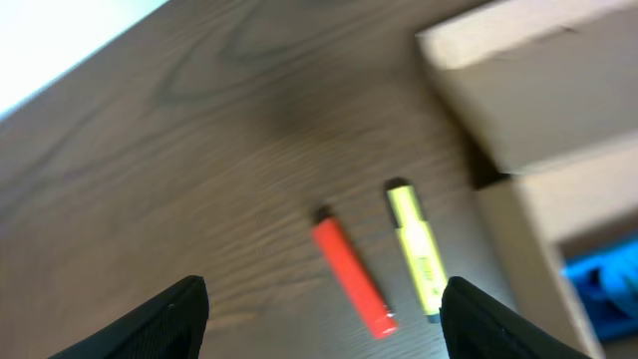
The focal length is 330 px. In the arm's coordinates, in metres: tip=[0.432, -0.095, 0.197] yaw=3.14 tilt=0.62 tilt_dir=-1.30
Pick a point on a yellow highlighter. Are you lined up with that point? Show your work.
Yellow highlighter: at (415, 234)
Spot straight below the gripper: (362, 248)
Offset right in the picture ~ 0.046 m
Offset up in the picture ~ 0.012 m
Picture right, in the arm's axes = (cos(yaw), sin(yaw)) = (cos(3.14), sin(3.14)) = (-1.000, 0.002)
Picture up, in the arm's axes = (-sin(yaw), cos(yaw)) = (-0.002, -1.000)
Move = offset right * picture right + offset up * picture up = 0.046 * (-1.000, 0.002) + 0.012 * (-0.002, -1.000) = (-0.046, -0.012) m
Target = tip + move = (0.432, -0.095) + (-0.046, -0.012) = (0.386, -0.107) m
Distance to move = sqrt((-0.046)**2 + (-0.012)**2) = 0.048 m
Lined up (within 0.02 m)? 0.048 >= 0.02, so no
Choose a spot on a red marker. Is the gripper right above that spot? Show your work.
Red marker: at (349, 270)
Spot straight below the gripper: (362, 248)
Offset right in the picture ~ -0.008 m
Offset up in the picture ~ -0.016 m
Picture right, in the arm's axes = (cos(yaw), sin(yaw)) = (cos(3.14), sin(3.14)) = (-1.000, 0.002)
Picture up, in the arm's axes = (-sin(yaw), cos(yaw)) = (-0.002, -1.000)
Move = offset right * picture right + offset up * picture up = -0.008 * (-1.000, 0.002) + (-0.016) * (-0.002, -1.000) = (0.008, 0.016) m
Target = tip + move = (0.432, -0.095) + (0.008, 0.016) = (0.440, -0.079) m
Distance to move = sqrt(0.008**2 + 0.016**2) = 0.018 m
Lined up (within 0.02 m)? 0.018 < 0.02, so yes
